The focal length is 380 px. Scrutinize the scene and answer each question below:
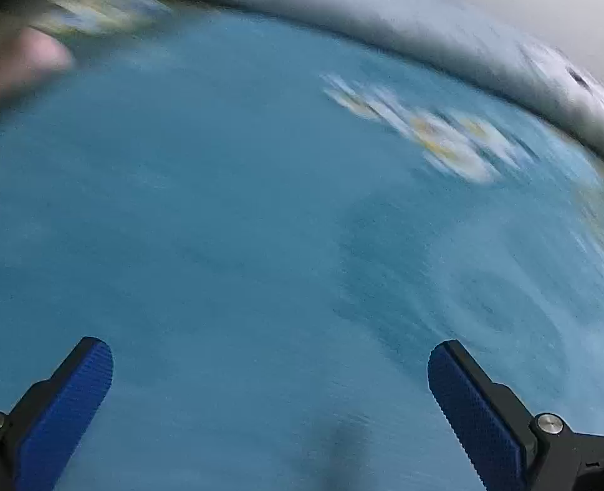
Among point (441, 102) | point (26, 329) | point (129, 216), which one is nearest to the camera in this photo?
point (26, 329)

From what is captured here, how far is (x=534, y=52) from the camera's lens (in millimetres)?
504

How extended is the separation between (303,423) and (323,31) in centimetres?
51.6

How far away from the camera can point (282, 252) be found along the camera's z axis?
0.193 m

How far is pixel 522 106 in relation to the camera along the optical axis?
0.481 meters

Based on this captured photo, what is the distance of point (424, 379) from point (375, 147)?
19.1cm

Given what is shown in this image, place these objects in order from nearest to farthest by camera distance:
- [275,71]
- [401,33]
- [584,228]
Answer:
[584,228] < [275,71] < [401,33]

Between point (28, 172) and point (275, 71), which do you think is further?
point (275, 71)

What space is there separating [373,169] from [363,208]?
0.162ft

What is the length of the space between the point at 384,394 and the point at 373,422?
14 mm

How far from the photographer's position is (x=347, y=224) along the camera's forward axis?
0.718 feet

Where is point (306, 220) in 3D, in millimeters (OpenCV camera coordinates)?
(3, -14, 213)

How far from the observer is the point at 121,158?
0.700 feet

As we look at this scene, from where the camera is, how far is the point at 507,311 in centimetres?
19.6

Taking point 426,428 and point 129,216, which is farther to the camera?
point 129,216

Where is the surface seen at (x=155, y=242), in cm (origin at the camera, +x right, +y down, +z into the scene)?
(-7.1, -0.1, 17.7)

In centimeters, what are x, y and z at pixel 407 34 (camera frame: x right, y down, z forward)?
(15.4, -29.1, 46.4)

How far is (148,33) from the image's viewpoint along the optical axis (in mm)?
378

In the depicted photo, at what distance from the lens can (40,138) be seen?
20.8 cm

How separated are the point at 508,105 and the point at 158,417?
55.4 cm

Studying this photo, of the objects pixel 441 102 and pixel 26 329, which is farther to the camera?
pixel 441 102

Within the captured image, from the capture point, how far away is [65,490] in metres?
0.091

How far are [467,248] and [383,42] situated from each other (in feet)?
1.239
